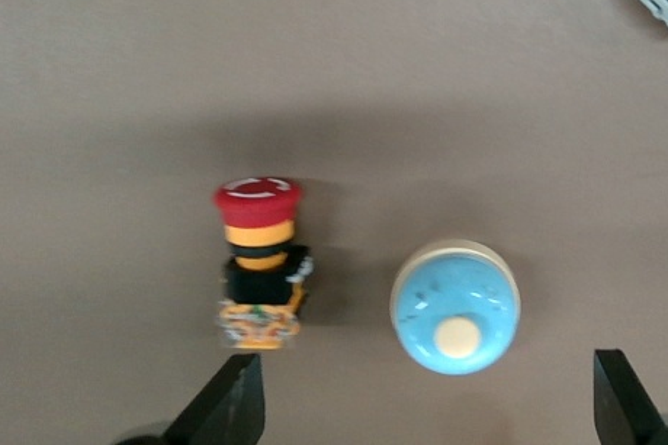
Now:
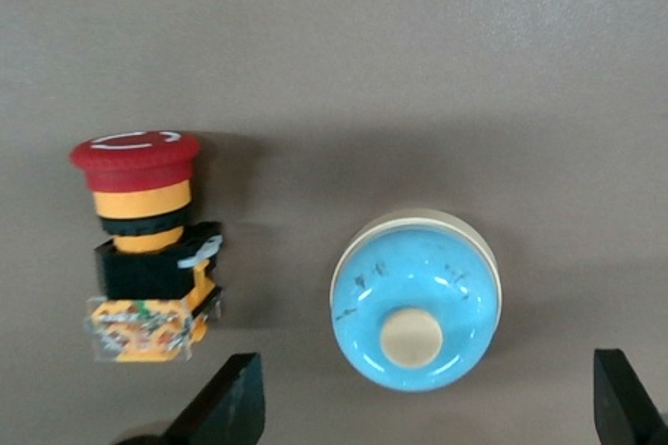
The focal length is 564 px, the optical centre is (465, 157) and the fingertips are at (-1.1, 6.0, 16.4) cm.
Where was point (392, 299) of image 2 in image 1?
[445, 309]
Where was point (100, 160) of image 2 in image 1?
[233, 204]
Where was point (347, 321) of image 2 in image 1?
[409, 323]
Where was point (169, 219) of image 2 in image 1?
[278, 247]
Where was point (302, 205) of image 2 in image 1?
[372, 233]
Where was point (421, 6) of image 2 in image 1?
[467, 91]
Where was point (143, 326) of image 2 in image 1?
[257, 323]
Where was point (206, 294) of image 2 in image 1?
[299, 300]
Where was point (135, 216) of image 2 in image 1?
[255, 245]
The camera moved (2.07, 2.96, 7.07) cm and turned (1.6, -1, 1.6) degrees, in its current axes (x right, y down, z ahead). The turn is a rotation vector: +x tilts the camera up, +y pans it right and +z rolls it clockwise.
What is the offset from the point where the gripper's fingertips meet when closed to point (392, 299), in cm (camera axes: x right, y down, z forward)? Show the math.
In image 1: (445, 309)
Lens distortion: small
With the camera's turn undone = (445, 309) rotated by (-1.6, 1, -1.6) degrees = (459, 326)
Disparity in x = 459 - 392 = 67 px
Pixels from centre = 459 - 465 = -6 px
Depth = (focal length * move right - pixels from centre * move ahead) / disparity = (564 * 2.07 - (-6) * 7.07) / 67 = (1167.48 - (-42.42)) / 67 = 1209.9 / 67 = 18.1 cm
Right of the camera = (x - centre x) * depth / focal length = (392 - 465) * 18.1 / 564 = -2.3 cm
Down from the camera = (y - centre y) * depth / focal length = (299 - 157) * 18.1 / 564 = 4.6 cm
From the fingertips = (right, down, depth) - fingertips = (-2.3, 4.6, 18.1) - (-1.1, 6.0, 16.4) = (-1.2, -1.4, 1.7) cm
Would closing now pinch that exact spot? no
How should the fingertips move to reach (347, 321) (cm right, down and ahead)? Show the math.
In image 1: (409, 323)
Lens distortion: small
With the camera's turn undone = (409, 323) rotated by (-1.6, 1, -1.6) degrees = (423, 341)
Disparity in x = 423 - 347 = 76 px
Pixels from centre = 423 - 465 = -42 px
Depth = (focal length * move right - pixels from centre * move ahead) / disparity = (564 * 2.07 - (-42) * 7.07) / 76 = (1167.48 - (-296.94)) / 76 = 1464.42 / 76 = 19.3 cm
Right of the camera = (x - centre x) * depth / focal length = (347 - 465) * 19.3 / 564 = -4.0 cm
Down from the camera = (y - centre y) * depth / focal length = (321 - 157) * 19.3 / 564 = 5.6 cm
From the fingertips = (right, down, depth) - fingertips = (-4.0, 5.6, 19.3) - (-1.1, 6.0, 16.4) = (-2.9, -0.4, 2.9) cm
Would closing now pinch that exact spot? no
